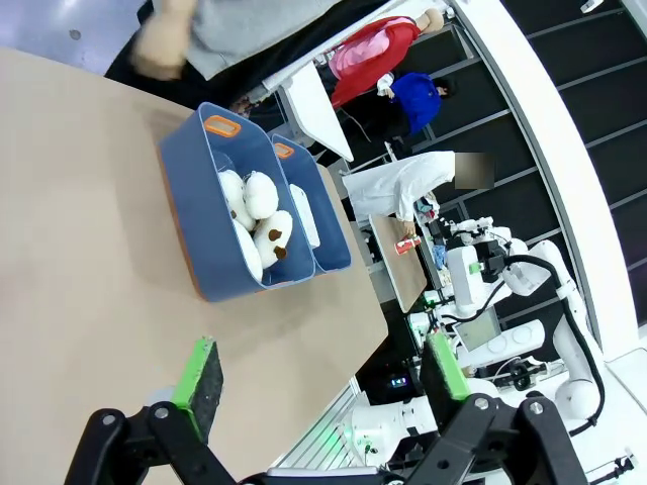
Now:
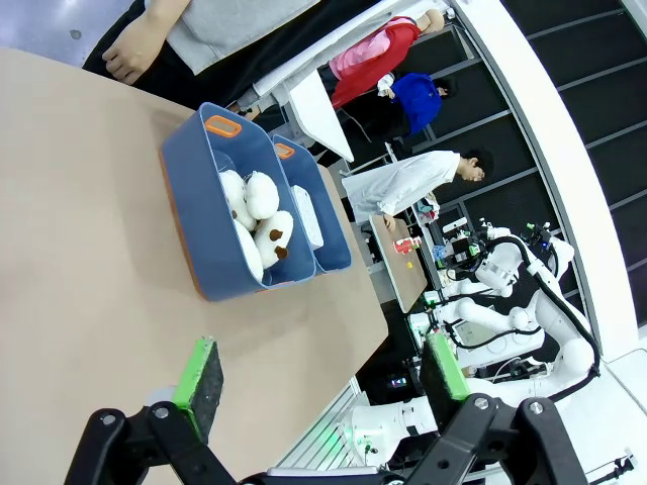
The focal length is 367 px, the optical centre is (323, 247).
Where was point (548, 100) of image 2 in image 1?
[548, 99]
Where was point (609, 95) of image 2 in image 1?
[608, 94]
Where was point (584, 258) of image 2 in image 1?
[584, 257]
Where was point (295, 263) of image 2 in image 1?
[294, 263]
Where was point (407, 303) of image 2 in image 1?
[407, 303]
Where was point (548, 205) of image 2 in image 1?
[548, 204]
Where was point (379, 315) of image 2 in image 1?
[379, 315]
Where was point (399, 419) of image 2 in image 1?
[399, 419]
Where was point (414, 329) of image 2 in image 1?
[414, 329]
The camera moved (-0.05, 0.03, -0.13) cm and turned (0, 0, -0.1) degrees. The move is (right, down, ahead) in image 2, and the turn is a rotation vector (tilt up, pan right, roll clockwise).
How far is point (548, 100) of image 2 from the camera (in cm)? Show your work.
Match in image 1: (548, 99)
Lens distortion: too large to triangulate
Estimated depth ≈ 366.5 cm
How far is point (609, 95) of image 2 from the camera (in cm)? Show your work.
Match in image 1: (608, 94)
Lens distortion: too large to triangulate
Estimated depth ≈ 323.4 cm
